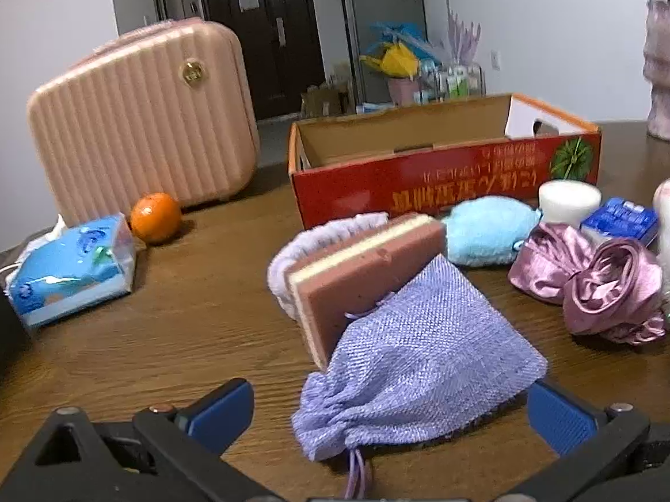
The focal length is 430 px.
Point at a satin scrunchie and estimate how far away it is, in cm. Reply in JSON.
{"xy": [596, 283], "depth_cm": 24.8}
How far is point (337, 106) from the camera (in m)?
4.028
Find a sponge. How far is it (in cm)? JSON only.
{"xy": [366, 278], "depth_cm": 24.5}
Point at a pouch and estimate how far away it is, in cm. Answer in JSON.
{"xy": [418, 358], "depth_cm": 21.1}
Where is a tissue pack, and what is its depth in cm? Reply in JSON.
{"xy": [72, 278], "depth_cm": 33.5}
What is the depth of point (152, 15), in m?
2.448
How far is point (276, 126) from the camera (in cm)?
426.7
